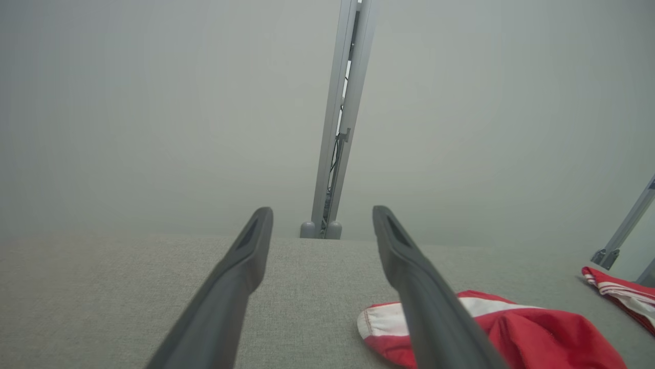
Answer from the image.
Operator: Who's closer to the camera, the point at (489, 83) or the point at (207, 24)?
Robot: The point at (207, 24).
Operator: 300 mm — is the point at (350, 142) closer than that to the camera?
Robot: No.
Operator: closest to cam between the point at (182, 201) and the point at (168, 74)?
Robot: The point at (168, 74).
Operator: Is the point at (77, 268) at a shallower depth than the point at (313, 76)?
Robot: Yes.
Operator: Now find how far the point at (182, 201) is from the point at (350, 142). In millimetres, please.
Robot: About 446 mm.
